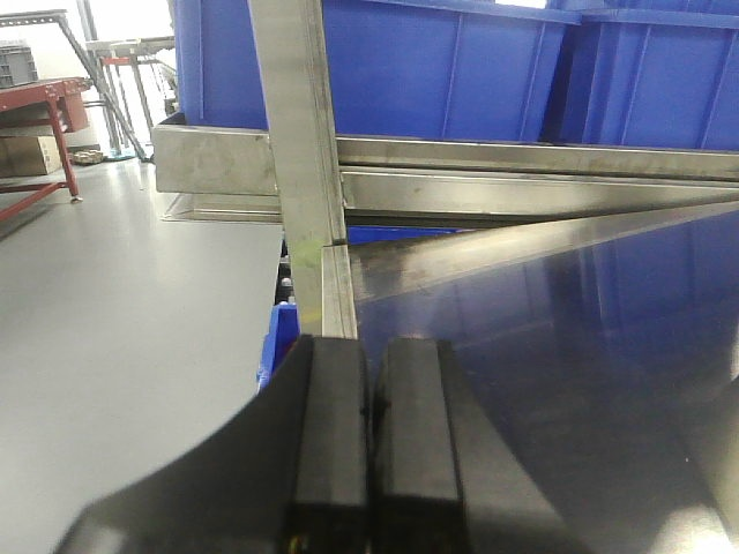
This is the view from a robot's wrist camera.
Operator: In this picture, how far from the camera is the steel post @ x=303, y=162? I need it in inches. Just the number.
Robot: 21.6
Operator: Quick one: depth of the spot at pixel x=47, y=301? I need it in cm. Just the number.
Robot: 218.7
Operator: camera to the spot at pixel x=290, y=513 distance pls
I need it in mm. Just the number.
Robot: 66
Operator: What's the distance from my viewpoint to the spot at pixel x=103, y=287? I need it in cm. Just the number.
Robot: 227.1
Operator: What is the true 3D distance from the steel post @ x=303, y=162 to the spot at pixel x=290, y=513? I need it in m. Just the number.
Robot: 0.499
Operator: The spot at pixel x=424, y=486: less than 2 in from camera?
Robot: no
